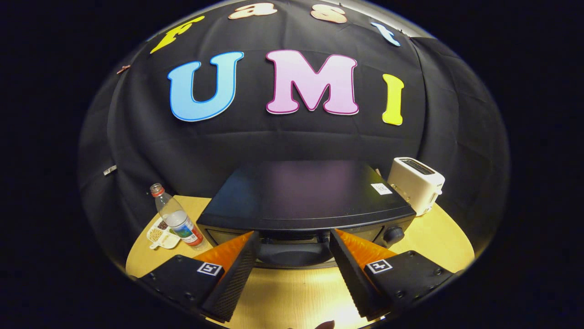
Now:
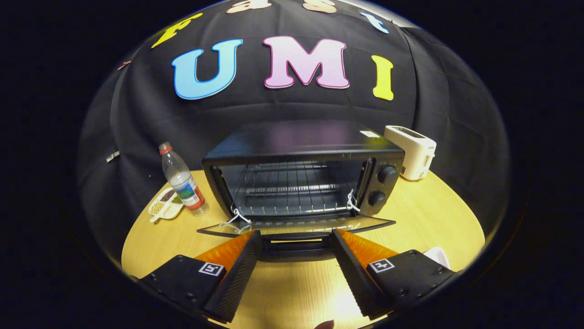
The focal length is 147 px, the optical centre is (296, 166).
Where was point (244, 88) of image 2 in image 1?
[244, 112]
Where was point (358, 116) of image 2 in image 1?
[365, 146]
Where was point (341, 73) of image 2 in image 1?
[350, 97]
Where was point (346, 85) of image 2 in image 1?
[355, 111]
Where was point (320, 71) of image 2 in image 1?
[327, 95]
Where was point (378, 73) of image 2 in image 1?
[389, 95]
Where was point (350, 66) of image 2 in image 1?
[359, 88]
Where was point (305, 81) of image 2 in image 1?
[311, 107]
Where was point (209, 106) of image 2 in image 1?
[207, 131]
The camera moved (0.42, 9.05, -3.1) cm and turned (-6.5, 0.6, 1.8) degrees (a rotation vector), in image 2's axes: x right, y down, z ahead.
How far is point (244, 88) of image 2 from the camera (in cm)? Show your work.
Same point in image 1: (244, 112)
Lens distortion: too large to triangulate
Depth by eye ≈ 51.7 cm
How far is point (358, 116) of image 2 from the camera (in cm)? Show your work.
Same point in image 1: (365, 146)
Lens distortion: too large to triangulate
Depth by eye ≈ 65.7 cm
